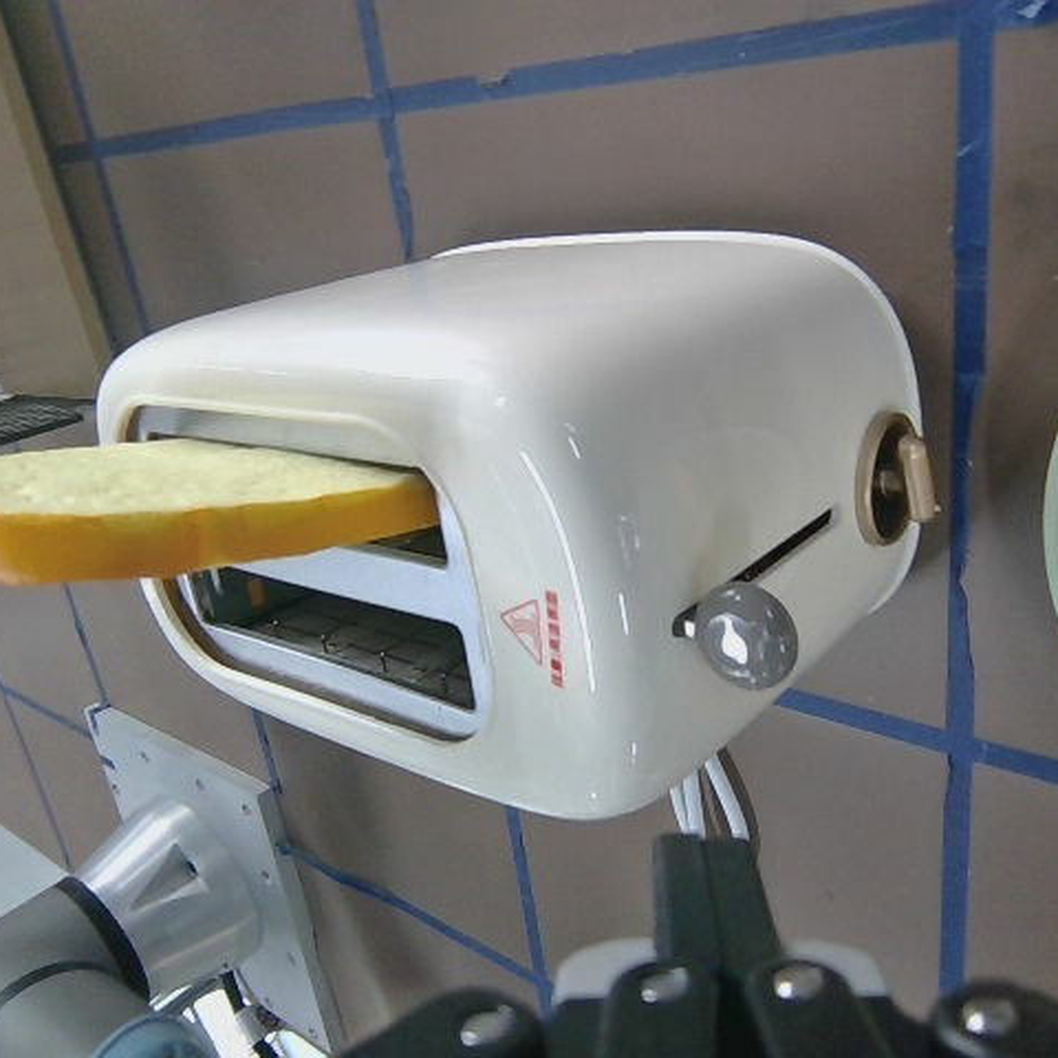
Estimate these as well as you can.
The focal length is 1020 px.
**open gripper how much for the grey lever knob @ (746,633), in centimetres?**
2.3 cm

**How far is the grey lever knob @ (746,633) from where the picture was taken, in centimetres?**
21.3 cm

